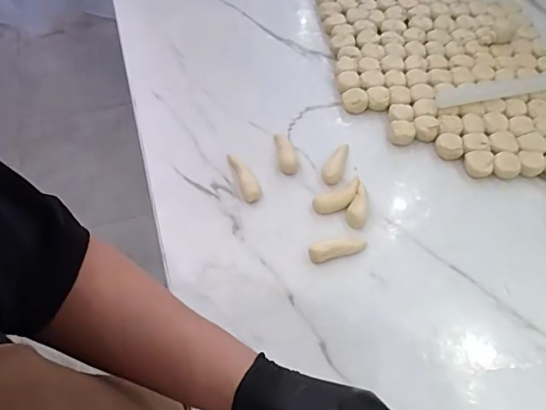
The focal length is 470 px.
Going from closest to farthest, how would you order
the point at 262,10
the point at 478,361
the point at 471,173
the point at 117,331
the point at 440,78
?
the point at 117,331 → the point at 478,361 → the point at 471,173 → the point at 440,78 → the point at 262,10

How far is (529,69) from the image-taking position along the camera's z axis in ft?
2.61

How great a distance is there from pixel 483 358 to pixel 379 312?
0.430ft

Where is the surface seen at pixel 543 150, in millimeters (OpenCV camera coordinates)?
(411, -82, 707)

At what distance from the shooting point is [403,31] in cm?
87.1

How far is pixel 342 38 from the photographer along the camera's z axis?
853 mm

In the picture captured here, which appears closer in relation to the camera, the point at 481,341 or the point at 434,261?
the point at 481,341

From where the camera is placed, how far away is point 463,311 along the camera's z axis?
23.16 inches

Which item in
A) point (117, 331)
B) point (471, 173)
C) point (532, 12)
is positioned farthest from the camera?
point (532, 12)

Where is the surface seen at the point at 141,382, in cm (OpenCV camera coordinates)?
(-10.8, 14.6, 38.2)

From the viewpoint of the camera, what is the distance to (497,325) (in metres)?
0.58

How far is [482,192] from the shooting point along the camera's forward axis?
2.248 feet

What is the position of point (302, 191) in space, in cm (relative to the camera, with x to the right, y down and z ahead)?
(4.3, -2.0, 69.3)

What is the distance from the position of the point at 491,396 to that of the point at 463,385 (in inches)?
1.30

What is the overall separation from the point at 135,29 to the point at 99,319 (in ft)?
3.09

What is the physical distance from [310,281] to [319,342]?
79 millimetres

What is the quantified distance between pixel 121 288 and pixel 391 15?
75.8 centimetres

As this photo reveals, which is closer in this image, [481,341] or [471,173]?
[481,341]

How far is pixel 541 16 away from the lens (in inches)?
35.83

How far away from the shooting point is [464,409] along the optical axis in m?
0.53

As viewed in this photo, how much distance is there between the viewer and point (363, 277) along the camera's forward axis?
61.5 cm

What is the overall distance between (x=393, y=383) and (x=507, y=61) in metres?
0.59

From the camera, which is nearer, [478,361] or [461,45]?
[478,361]
